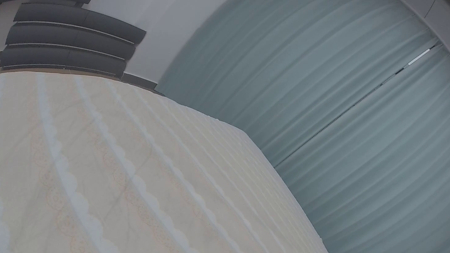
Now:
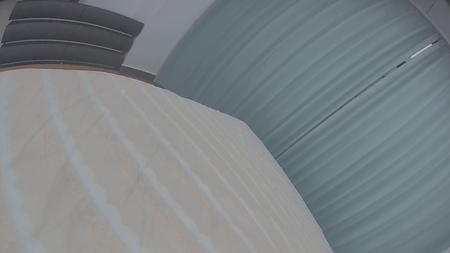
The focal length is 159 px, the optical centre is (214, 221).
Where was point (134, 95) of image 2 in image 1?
[129, 100]
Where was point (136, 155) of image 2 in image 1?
[125, 162]
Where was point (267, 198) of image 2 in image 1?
[266, 208]
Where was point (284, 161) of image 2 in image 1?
[284, 170]
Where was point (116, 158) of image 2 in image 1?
[103, 165]
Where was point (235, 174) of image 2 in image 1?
[232, 183]
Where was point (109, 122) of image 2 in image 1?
[99, 128]
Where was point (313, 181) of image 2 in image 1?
[313, 190]
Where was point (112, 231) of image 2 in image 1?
[92, 245]
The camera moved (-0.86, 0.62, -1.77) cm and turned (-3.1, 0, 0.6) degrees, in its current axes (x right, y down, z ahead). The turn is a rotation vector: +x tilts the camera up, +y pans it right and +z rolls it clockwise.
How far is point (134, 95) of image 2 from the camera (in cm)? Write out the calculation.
In image 1: (129, 100)
Lens distortion: too large to triangulate
Estimated depth ≈ 26.5 cm
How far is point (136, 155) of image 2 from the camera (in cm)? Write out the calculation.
In image 1: (125, 162)
Lens distortion: too large to triangulate
Estimated depth ≈ 19.5 cm
